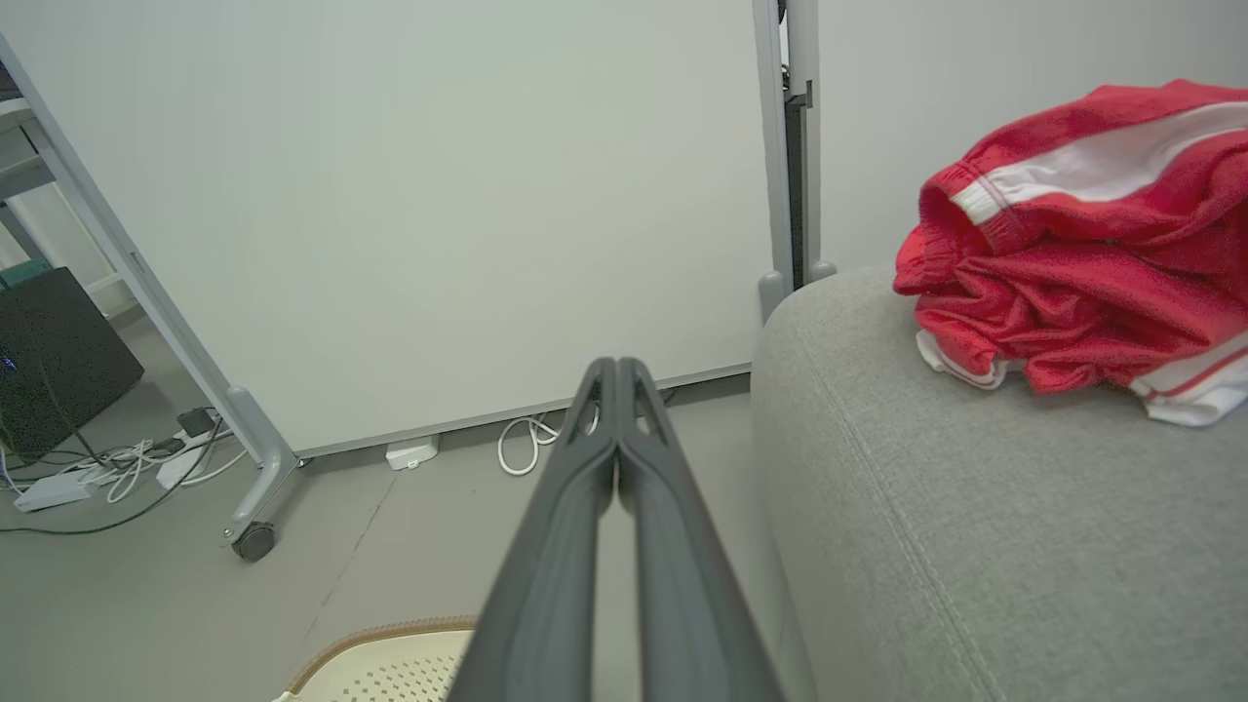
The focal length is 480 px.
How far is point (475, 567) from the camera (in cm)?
69.9
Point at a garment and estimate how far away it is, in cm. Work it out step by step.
Location: (1072, 259)
Endpoints: (1071, 102), (1071, 389)
Span in pixels = 389 − 102 = 287 px
Physical span ≈ 14.4 cm
Depth = focal length × physical span / span in pixels = 480 × 14.4 / 287 = 24.1 cm
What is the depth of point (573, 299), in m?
0.774
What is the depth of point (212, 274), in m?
0.745
